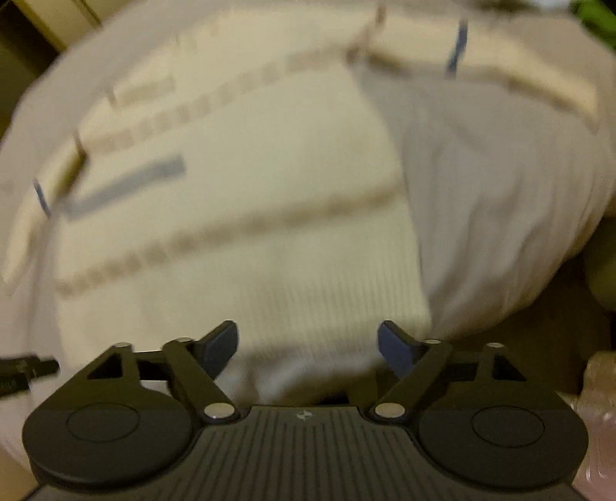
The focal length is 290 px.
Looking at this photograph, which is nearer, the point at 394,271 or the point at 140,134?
the point at 394,271

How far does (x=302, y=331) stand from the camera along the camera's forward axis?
0.232m

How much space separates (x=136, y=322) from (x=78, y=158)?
0.344m

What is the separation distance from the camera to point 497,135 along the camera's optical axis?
9.47 inches

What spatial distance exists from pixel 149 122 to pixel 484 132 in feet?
1.426

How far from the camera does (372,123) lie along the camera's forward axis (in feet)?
0.851

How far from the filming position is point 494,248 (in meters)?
0.226

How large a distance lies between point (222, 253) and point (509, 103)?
0.368 meters

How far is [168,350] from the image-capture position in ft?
0.282

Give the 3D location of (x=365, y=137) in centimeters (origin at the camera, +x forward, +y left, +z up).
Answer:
(25.6, -5.5, 12.2)

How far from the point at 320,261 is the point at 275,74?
0.258 m

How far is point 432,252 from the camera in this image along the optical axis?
0.228 metres

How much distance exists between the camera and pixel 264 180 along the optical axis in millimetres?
258

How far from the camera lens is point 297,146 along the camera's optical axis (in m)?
0.264

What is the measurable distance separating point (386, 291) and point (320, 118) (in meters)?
0.186

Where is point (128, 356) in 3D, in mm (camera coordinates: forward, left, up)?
(76, 58, -30)

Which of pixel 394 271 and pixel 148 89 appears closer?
pixel 394 271

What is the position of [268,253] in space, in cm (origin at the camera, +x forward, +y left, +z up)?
(24.1, 3.4, 0.9)

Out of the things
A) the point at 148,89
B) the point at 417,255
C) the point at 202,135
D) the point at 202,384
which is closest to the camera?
the point at 202,384

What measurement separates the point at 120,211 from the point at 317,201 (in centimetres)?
23.4

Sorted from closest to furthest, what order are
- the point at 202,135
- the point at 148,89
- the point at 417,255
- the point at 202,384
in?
the point at 202,384 < the point at 417,255 < the point at 202,135 < the point at 148,89

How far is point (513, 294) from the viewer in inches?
9.96

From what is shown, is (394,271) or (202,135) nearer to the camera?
(394,271)
